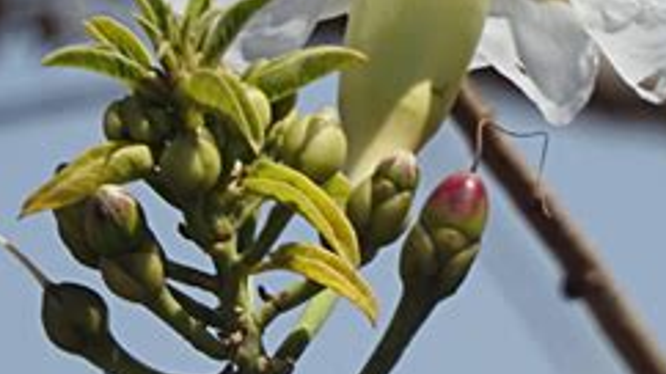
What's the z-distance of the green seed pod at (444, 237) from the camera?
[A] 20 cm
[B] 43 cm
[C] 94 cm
[B] 43 cm
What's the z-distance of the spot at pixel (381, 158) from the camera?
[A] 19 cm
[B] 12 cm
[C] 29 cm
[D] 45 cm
[D] 45 cm
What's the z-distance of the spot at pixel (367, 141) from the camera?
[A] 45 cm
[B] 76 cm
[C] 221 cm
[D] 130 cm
[A] 45 cm
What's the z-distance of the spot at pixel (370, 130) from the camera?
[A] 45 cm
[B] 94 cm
[A] 45 cm
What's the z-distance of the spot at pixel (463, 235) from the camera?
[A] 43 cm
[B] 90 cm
[A] 43 cm
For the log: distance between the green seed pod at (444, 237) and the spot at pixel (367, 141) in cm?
2 cm.
